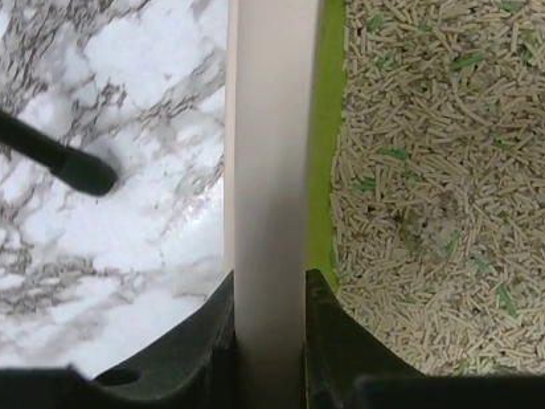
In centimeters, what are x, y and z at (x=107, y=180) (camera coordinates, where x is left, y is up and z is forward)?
(7.6, 1.1, 24.5)

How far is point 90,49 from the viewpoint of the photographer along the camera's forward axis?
244 millimetres

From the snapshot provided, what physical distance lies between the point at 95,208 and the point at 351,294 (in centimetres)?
13.4

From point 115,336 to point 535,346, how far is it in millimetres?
205

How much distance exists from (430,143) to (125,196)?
5.76 inches

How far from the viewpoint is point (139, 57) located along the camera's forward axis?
239mm

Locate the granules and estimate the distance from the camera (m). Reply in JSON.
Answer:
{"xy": [511, 156], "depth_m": 0.193}

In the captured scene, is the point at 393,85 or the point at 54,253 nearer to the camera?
the point at 393,85

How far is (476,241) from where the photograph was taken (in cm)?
20.5

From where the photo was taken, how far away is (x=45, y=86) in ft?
0.836

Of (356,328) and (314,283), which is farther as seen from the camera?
(314,283)

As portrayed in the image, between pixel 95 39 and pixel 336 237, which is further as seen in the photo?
pixel 95 39

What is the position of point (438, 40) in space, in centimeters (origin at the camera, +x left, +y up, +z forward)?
(-6.1, 6.0, 18.8)

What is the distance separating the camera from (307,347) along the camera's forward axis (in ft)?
0.300

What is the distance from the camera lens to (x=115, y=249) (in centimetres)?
26.4

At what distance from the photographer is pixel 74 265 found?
273 mm

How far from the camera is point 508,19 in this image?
0.181 meters

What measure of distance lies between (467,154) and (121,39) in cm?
16.0
